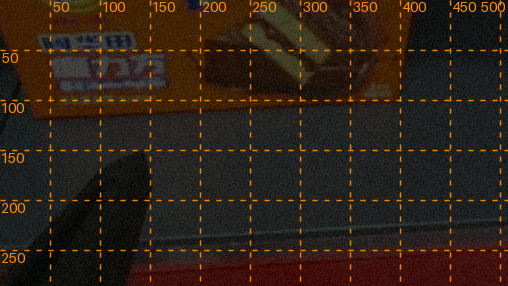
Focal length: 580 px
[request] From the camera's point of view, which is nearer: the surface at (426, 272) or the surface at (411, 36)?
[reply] The surface at (426, 272) sits closer.
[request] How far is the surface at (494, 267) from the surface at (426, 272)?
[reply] Somewhere around 3.0 centimeters.
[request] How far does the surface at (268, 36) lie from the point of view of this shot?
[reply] Approximately 26.2 centimeters.
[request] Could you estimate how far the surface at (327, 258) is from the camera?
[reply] Roughly 22.4 centimeters from the viewpoint.
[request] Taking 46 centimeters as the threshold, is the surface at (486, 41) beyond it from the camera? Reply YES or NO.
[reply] NO
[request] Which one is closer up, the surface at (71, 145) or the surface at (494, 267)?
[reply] The surface at (494, 267) is nearer.
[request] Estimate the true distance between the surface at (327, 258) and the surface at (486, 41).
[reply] I get 18.5 centimeters.
